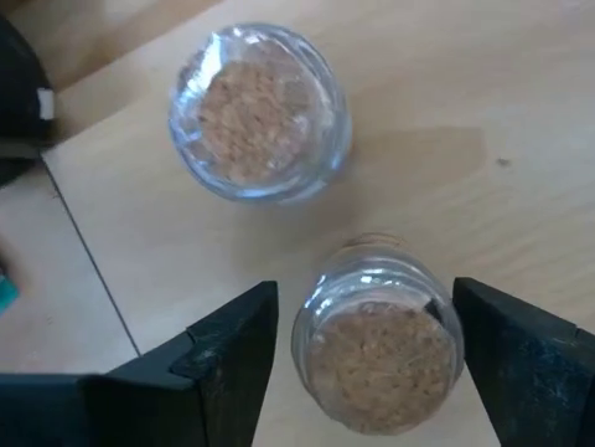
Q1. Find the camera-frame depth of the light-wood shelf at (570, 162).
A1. roughly 12.3 centimeters

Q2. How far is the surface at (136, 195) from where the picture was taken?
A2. roughly 15.4 centimeters

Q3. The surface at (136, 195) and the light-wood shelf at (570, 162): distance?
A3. roughly 15.2 centimeters

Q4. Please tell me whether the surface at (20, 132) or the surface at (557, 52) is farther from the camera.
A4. the surface at (20, 132)

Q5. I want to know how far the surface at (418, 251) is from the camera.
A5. roughly 13.6 centimeters

